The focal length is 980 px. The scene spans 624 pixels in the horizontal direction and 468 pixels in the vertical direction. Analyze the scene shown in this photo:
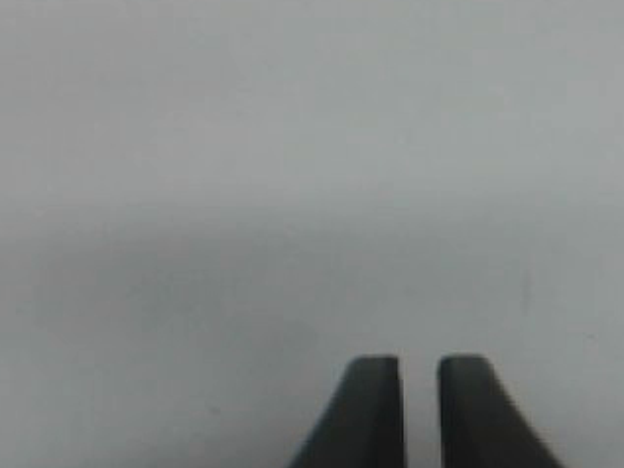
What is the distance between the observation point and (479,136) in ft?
0.79

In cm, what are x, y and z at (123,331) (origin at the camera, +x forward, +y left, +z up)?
(22.9, 4.2, -2.2)

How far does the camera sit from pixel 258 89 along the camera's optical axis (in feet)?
0.74

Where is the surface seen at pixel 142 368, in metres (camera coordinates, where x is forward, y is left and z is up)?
(0.232, 0.038, -0.030)

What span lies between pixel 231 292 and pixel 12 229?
49 mm

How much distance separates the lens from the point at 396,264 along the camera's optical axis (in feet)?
0.80

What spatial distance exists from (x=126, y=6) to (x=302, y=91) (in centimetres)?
4.3

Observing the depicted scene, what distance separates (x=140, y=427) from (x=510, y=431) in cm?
15.1

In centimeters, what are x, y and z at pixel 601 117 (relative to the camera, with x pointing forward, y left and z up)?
(24.9, -7.5, 3.0)

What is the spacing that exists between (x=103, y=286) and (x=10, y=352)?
0.02 meters

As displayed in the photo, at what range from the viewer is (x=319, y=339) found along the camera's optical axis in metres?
0.24

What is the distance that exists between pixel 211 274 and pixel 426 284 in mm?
54

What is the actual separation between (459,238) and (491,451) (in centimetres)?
14.6

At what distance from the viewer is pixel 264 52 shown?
0.22m

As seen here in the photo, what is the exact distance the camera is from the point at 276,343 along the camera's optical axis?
0.24 metres

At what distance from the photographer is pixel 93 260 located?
22.4 centimetres

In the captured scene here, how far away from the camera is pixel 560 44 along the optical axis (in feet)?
0.79

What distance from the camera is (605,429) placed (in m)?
0.27
